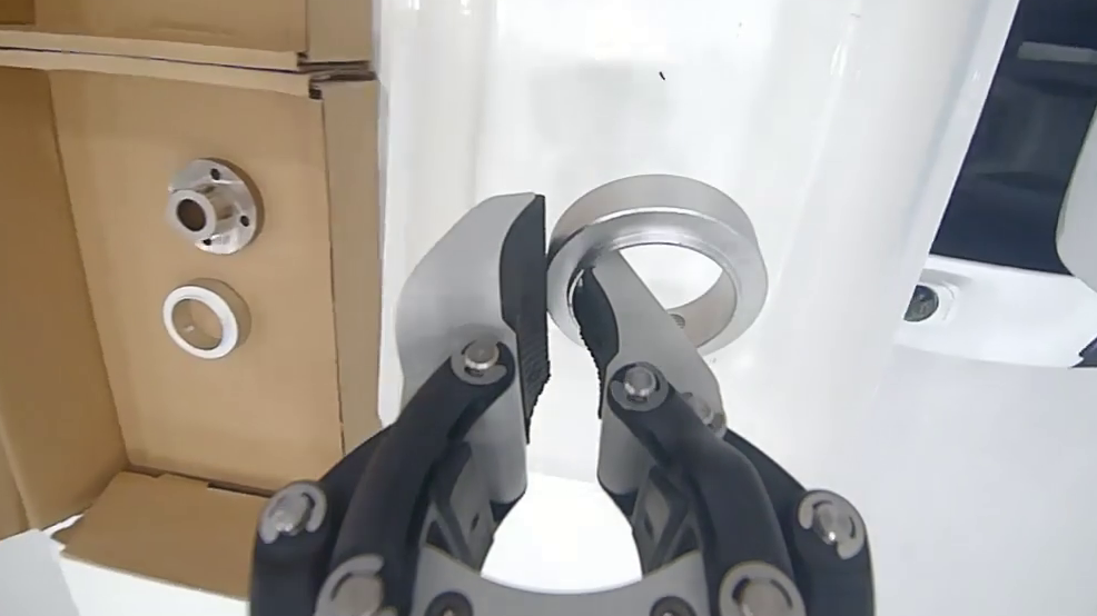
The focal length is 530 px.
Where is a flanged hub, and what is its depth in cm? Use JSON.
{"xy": [210, 206], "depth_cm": 28.5}
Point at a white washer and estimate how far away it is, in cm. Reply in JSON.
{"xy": [206, 321], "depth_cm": 33.5}
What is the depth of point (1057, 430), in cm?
103.8
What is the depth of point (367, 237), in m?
0.280
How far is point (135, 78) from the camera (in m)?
0.287
